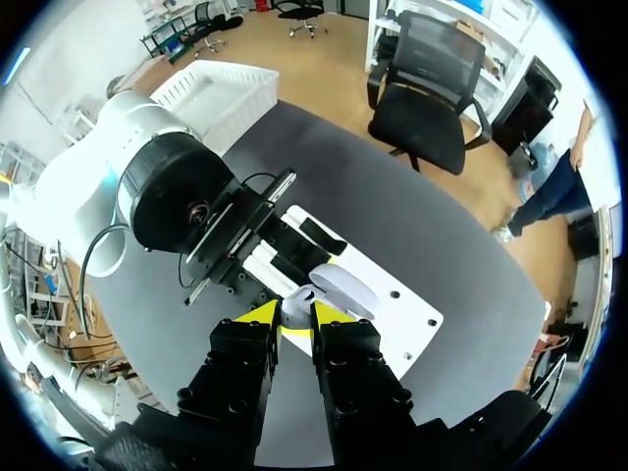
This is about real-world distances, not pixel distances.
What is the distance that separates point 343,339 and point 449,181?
4.694 feet

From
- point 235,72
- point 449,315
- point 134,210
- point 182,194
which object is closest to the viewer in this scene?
point 134,210

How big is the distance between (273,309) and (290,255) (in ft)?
0.157

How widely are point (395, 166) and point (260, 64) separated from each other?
215.0 cm

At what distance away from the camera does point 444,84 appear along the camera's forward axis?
1073 millimetres

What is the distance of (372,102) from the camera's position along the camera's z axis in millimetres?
806

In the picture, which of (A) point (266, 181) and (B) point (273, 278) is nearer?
(B) point (273, 278)

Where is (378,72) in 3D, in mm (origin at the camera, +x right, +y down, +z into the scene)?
(322, -668, 655)

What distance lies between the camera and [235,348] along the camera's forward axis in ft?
0.228

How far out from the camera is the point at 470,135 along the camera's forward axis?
1.148 metres

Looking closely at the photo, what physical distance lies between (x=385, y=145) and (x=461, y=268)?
112.8 centimetres

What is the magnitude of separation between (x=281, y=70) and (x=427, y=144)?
62.95 inches

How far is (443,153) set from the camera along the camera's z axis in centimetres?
70.4

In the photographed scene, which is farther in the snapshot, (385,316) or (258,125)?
(258,125)

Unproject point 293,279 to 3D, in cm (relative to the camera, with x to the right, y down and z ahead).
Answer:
(-1.1, 6.4, 25.9)

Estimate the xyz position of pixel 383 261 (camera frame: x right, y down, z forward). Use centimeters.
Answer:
(11.7, 4.8, 28.5)

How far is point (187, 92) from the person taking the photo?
0.440 meters

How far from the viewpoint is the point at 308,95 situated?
1398 millimetres

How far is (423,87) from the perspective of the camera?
2.659 feet

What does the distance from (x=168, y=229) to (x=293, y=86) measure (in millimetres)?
1798

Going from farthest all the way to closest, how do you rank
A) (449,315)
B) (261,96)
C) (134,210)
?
1. (261,96)
2. (449,315)
3. (134,210)

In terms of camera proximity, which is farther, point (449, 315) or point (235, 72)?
point (235, 72)

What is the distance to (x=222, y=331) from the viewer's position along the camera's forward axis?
0.077 m
